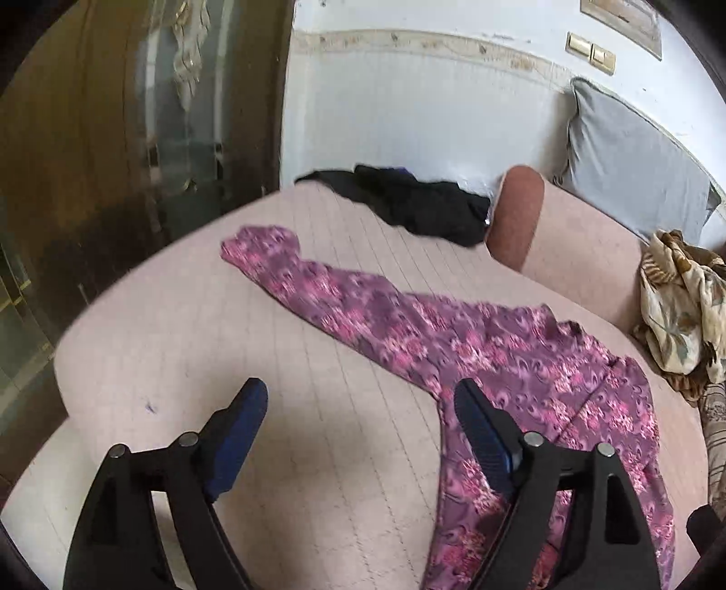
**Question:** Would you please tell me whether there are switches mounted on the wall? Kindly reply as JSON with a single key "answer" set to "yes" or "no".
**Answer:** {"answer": "yes"}

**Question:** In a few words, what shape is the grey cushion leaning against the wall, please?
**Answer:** Roughly rectangular

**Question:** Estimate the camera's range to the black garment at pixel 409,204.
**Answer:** The camera is 21.9 inches from the black garment at pixel 409,204.

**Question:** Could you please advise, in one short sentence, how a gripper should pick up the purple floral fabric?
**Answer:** Pinch a raised fold of the fabric gently and lift it slowly so it doesn't snag.

